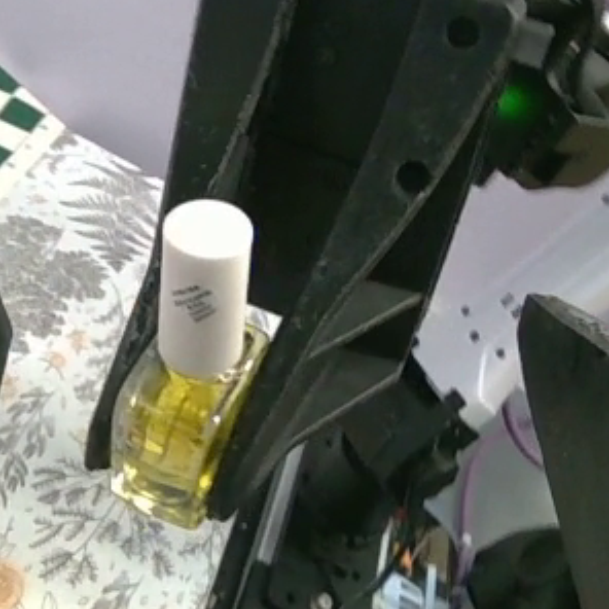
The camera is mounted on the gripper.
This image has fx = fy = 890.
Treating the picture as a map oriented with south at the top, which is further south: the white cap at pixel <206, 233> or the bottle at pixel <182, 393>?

the white cap

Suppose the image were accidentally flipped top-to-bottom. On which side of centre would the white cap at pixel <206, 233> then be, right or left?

left

